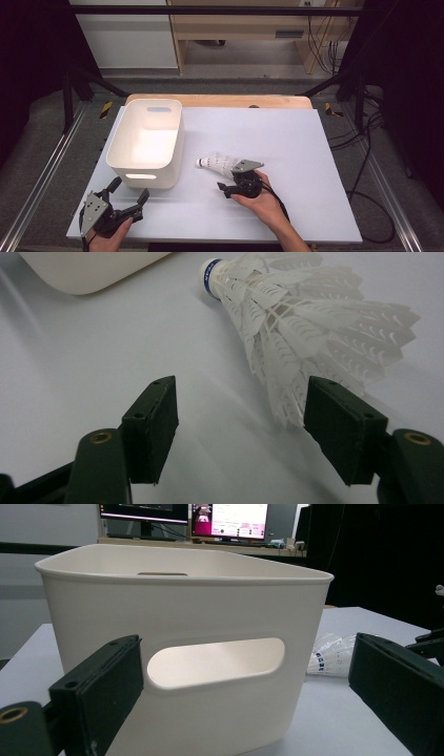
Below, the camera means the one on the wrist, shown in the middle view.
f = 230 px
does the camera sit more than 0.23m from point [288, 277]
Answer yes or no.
No
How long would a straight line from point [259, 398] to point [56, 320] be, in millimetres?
167mm
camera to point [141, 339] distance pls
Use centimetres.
15.6cm
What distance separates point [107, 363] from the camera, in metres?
0.147m
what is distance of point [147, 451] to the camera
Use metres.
0.065m
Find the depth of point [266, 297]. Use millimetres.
89mm
